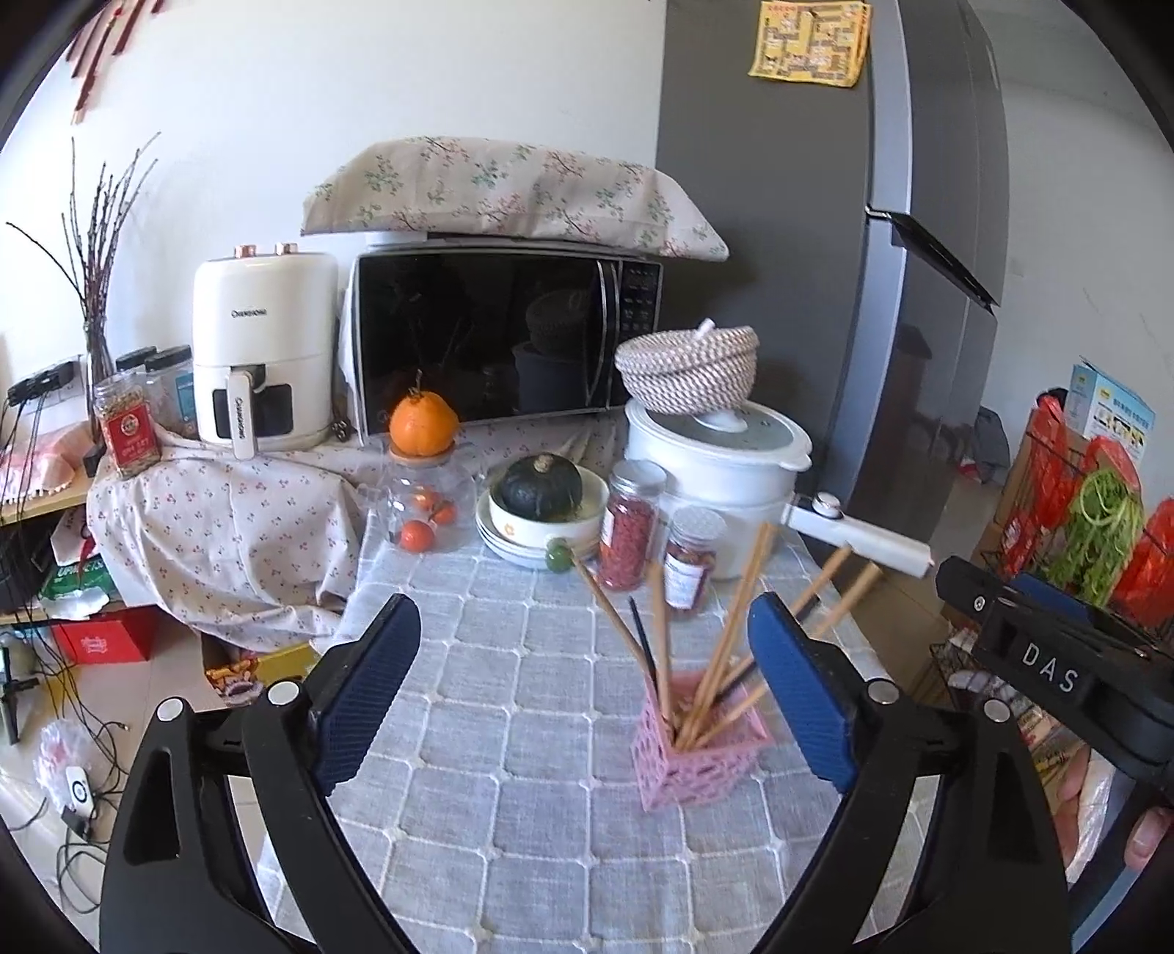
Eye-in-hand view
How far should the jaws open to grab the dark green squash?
Somewhere near 10.2 cm.
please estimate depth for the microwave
The camera is 58.6 cm from the microwave.
